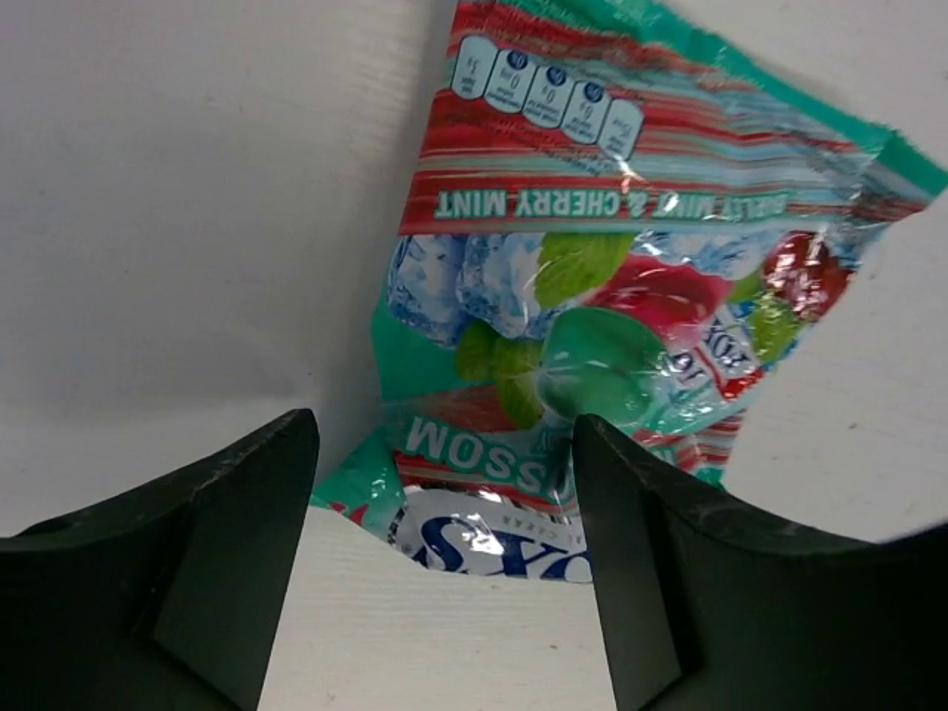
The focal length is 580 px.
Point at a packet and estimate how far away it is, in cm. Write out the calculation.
Position in the image: (640, 215)
Edge pixels: (442, 569), (729, 45)
Size in the image = √((729 - 442)² + (569 - 45)²) = 597 px
Physical size ≈ 14.7 cm
Depth = focal length × physical size / size in the image = 580 × 14.7 / 597 = 14.3 cm
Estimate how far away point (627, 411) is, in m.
0.159
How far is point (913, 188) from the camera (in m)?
0.150
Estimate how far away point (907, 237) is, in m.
0.192
